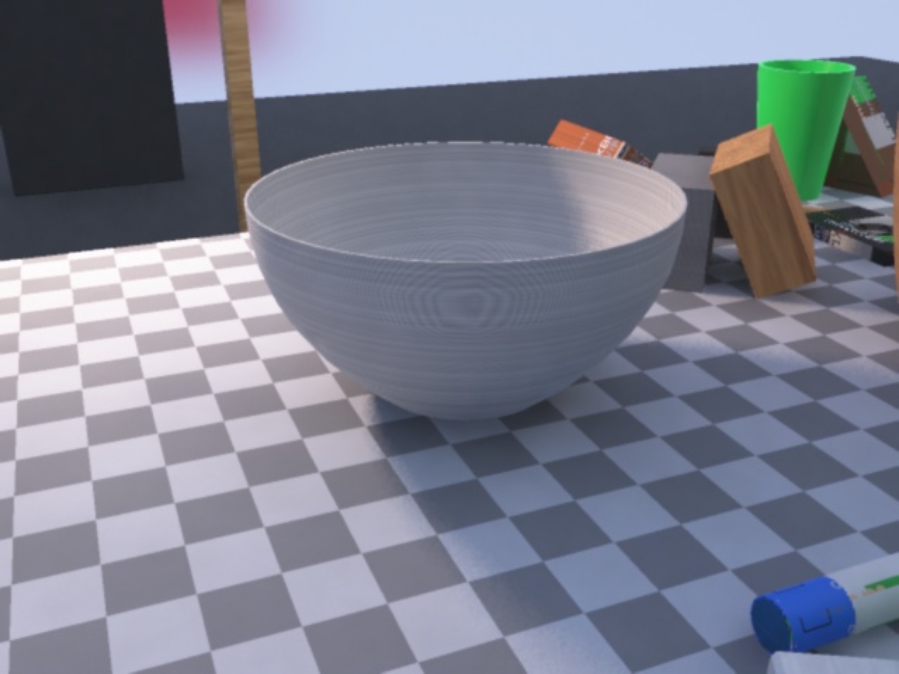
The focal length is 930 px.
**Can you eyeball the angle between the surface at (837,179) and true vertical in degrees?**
0

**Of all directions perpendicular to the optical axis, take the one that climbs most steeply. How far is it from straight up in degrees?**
24

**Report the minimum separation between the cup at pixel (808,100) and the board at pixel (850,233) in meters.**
0.050

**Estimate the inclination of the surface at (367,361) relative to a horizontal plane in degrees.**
60

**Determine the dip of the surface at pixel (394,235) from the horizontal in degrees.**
63

